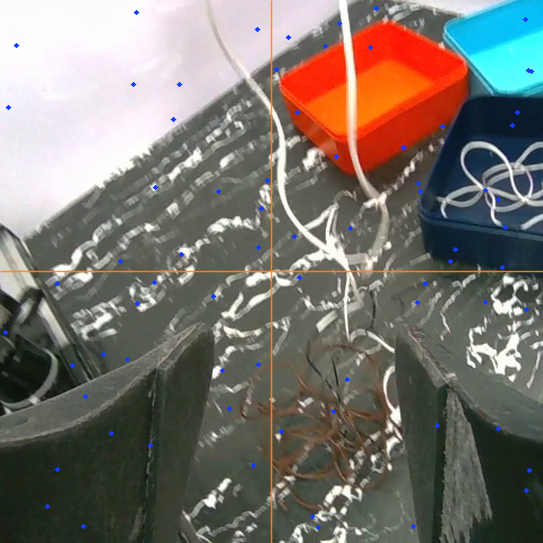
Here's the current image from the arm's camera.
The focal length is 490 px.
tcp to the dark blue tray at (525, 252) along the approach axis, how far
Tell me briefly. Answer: 20.4 cm ahead.
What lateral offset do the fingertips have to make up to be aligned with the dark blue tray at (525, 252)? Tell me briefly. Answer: Roughly 18.3 cm right for the dark blue tray at (525, 252).
